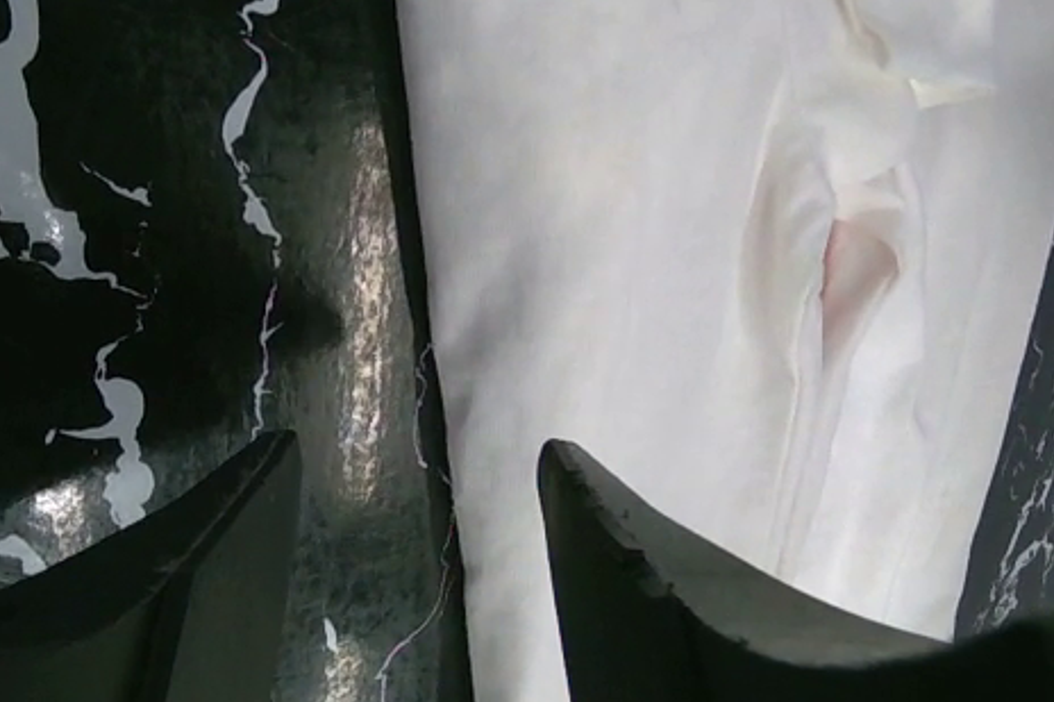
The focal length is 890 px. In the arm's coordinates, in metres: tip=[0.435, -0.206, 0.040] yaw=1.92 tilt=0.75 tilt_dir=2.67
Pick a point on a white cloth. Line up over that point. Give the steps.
White cloth: pixel (753, 57)
Spot straight below the gripper: (339, 407)
Gap right in the image ≈ 0.089 m
Gap up in the image ≈ 0.062 m
Image right, in the arm's axes = (cos(yaw), sin(yaw)) = (cos(1.92), sin(1.92)) = (-0.342, 0.940)
Image up, in the arm's axes = (-sin(yaw), cos(yaw)) = (-0.940, -0.342)
Move = gap right * image right + gap up * image up = 0.089 * (-0.342, 0.940) + 0.062 * (-0.940, -0.342) = (-0.089, 0.062) m
Target = tip + move = (0.435, -0.206) + (-0.089, 0.062) = (0.346, -0.144) m
Length of the move = sqrt((-0.089)^2 + 0.062^2) = 0.108 m
Already lined up (within 0.02 m)? 0.108 >= 0.02, so no
